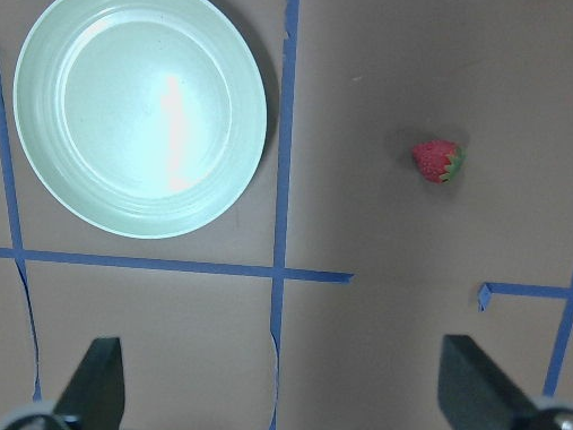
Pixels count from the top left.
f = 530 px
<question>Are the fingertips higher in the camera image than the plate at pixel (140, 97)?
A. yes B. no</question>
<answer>B</answer>
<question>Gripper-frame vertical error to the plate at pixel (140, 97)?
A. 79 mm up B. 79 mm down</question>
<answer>A</answer>
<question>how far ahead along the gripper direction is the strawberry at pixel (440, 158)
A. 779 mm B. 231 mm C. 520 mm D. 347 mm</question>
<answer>B</answer>
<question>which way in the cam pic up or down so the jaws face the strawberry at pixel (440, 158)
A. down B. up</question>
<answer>B</answer>
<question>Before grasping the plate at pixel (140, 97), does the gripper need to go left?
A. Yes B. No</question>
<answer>A</answer>
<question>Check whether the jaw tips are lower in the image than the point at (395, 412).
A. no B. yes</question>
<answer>A</answer>
